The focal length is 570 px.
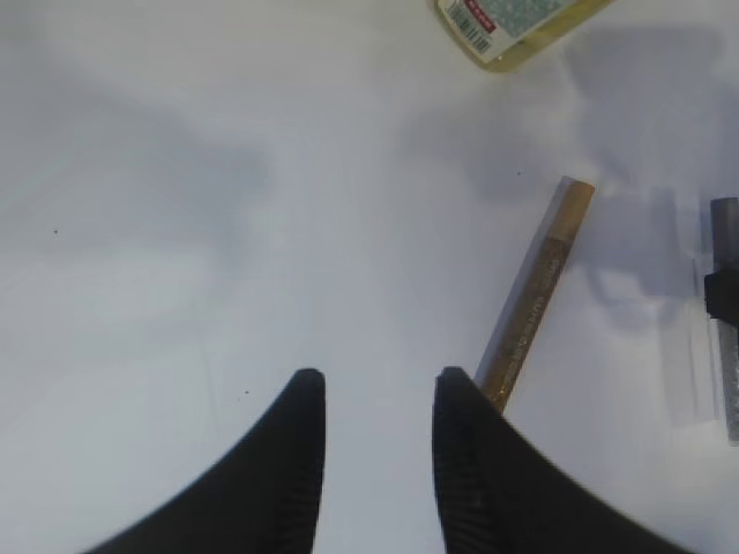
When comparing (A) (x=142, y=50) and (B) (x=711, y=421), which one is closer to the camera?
(A) (x=142, y=50)

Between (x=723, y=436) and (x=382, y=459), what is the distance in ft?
0.634

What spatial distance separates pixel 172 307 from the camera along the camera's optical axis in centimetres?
26.7

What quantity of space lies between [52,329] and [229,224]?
9.1 cm

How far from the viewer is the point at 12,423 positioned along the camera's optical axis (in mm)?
258

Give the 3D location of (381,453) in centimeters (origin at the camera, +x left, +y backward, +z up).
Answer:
(-0.6, -28.7, -9.8)

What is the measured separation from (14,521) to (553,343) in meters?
0.272

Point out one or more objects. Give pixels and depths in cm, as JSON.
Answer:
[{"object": "gold glue", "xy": [534, 290], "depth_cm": 28.7}]

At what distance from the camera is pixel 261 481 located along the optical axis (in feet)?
0.252

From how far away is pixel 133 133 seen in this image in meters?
0.261

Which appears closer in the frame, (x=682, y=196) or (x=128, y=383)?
(x=128, y=383)

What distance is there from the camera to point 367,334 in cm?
28.3

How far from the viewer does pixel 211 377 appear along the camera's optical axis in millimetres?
272

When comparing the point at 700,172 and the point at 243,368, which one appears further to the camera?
the point at 700,172

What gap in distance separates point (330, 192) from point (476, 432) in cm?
19.9

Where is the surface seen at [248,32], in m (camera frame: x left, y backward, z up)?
(0.056, -0.267, 0.105)

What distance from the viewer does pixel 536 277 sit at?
0.943 feet

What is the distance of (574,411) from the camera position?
304mm
